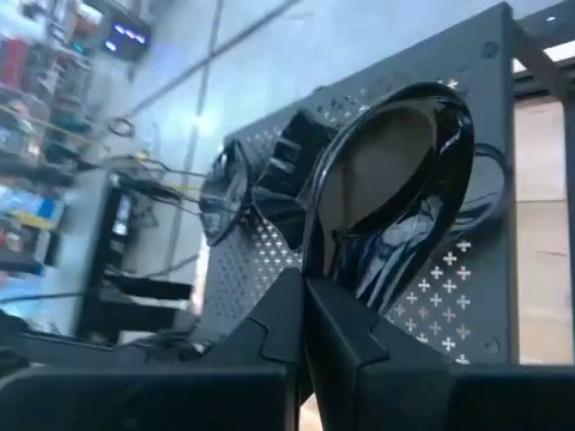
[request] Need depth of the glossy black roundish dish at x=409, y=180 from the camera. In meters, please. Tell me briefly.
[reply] Measured from the camera, the glossy black roundish dish at x=409, y=180 is 0.121 m away.
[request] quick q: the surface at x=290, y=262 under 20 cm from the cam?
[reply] No.
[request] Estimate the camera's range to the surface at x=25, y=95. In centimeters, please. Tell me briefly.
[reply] The surface at x=25, y=95 is at a depth of 344.6 cm.
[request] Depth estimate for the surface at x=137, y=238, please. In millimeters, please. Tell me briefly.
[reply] The distance from the camera to the surface at x=137, y=238 is 3486 mm.
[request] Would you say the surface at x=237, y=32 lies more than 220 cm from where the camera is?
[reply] Yes.
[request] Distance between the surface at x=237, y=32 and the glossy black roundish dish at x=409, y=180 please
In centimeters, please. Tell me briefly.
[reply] The surface at x=237, y=32 and the glossy black roundish dish at x=409, y=180 are 314.9 cm apart.
